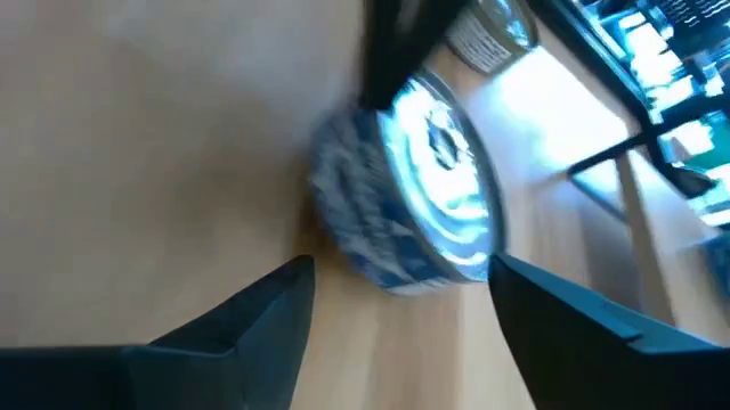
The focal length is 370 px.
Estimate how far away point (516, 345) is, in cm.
9.1
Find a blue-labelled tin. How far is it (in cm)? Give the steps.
Location: (404, 181)
Edges: (369, 110), (450, 282)
Size in the image = √((450 − 369)² + (282 − 110)²) = 190 px
Physical size ≈ 5.7 cm
Distance = focal length × physical size / size in the image = 370 × 5.7 / 190 = 11.1 cm
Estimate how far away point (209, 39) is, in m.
0.144
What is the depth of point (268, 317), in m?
0.070
